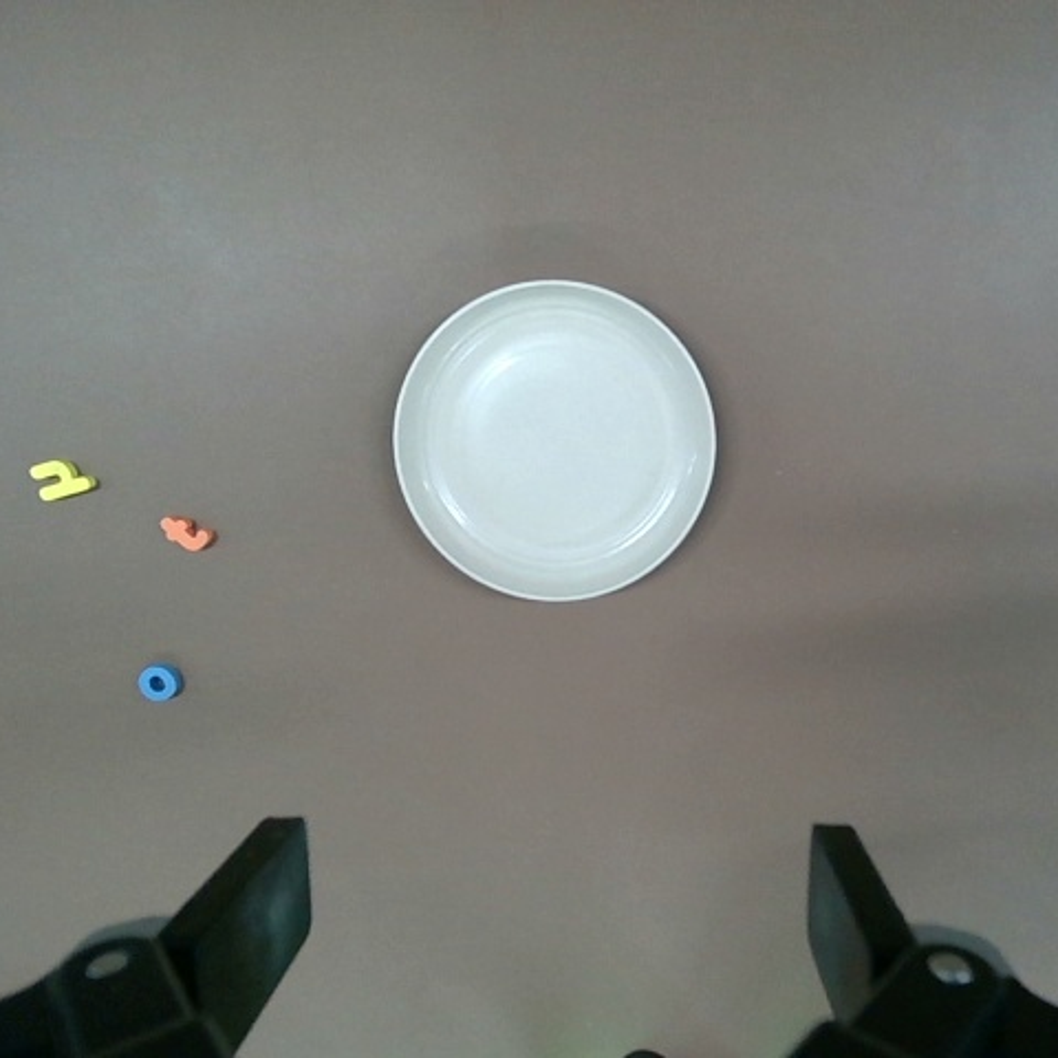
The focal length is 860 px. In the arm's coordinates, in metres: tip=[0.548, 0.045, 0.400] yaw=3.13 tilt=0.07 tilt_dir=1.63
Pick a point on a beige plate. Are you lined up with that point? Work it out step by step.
Beige plate: pixel (554, 441)
Going straight down, the gripper lands at: (596, 508)
Gap right in the picture ≈ -0.027 m
Gap up in the picture ≈ 0.044 m
Picture right, in the arm's axes = (cos(yaw), sin(yaw)) = (cos(3.13), sin(3.13)) = (-1.000, 0.012)
Picture up, in the arm's axes = (-sin(yaw), cos(yaw)) = (-0.012, -1.000)
Move = gap right * picture right + gap up * picture up = -0.027 * (-1.000, 0.012) + 0.044 * (-0.012, -1.000) = (0.026, -0.044) m
Goal = tip + move = (0.548, 0.045) + (0.026, -0.044) = (0.574, 0.001) m
Length of the move = sqrt(0.026^2 + (-0.044)^2) = 0.051 m
Lined up (within 0.02 m)? 0.051 >= 0.02, so no
